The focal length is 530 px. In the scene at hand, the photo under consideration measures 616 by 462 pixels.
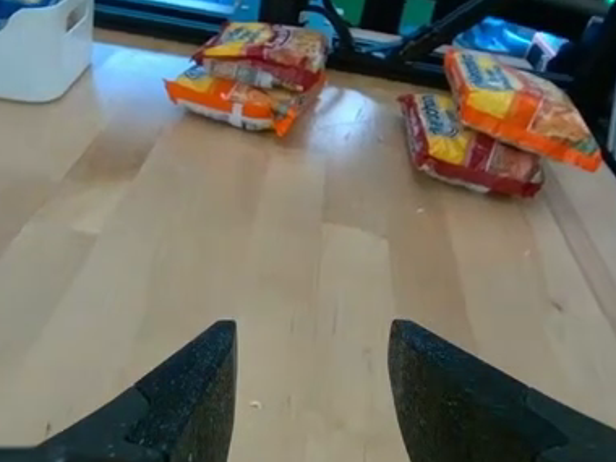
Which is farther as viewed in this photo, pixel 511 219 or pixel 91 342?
pixel 511 219

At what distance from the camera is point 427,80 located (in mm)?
622

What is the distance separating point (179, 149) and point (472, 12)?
366 millimetres

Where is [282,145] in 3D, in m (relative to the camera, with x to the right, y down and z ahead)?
(-0.023, -0.074, 0.456)

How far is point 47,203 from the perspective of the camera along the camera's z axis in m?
0.335

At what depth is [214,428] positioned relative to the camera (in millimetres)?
79

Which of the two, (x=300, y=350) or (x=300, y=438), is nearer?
(x=300, y=438)

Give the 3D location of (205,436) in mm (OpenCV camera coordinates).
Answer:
(-15, 30, 73)

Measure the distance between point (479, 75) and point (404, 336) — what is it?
403 millimetres

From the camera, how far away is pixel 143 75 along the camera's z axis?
1.695 ft

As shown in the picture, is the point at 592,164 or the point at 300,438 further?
the point at 592,164

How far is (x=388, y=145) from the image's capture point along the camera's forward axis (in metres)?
0.492

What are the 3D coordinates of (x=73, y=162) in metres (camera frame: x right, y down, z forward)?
(-0.175, -0.051, 0.378)

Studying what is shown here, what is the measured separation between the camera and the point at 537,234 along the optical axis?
16.53 inches

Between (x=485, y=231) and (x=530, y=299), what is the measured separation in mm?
72

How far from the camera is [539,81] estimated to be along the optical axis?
0.469 meters

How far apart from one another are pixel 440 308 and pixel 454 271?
0.043 metres

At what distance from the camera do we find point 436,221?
1.337 feet

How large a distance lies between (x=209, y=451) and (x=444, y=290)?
0.287m

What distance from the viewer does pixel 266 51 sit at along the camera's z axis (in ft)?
1.474

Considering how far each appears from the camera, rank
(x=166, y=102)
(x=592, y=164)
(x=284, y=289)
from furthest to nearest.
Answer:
(x=166, y=102)
(x=592, y=164)
(x=284, y=289)

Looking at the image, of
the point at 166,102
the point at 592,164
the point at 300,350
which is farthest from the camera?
the point at 166,102

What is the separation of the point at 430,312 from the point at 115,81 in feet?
1.200
